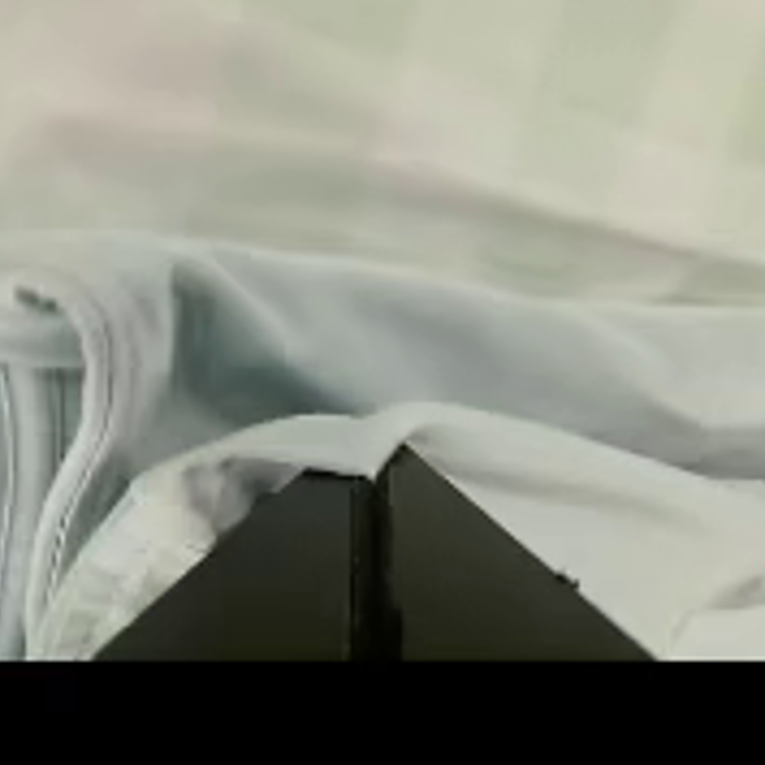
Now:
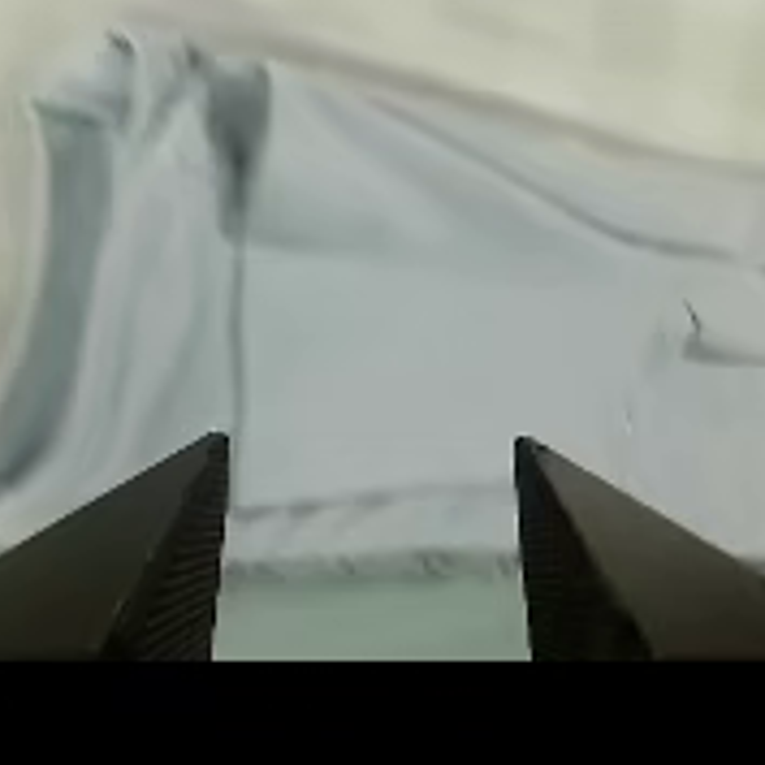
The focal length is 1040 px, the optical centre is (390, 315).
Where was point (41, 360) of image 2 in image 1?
out of view
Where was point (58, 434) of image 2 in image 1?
out of view
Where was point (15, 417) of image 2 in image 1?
out of view
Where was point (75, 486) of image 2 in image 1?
out of view
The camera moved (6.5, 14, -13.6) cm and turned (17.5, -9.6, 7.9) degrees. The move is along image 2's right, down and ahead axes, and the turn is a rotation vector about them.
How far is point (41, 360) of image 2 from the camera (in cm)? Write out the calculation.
Same point in image 1: out of view, so can't triangulate
Depth by eye ≈ 33.8 cm
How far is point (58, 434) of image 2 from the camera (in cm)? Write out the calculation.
Same point in image 1: out of view, so can't triangulate
Depth by eye ≈ 34.0 cm
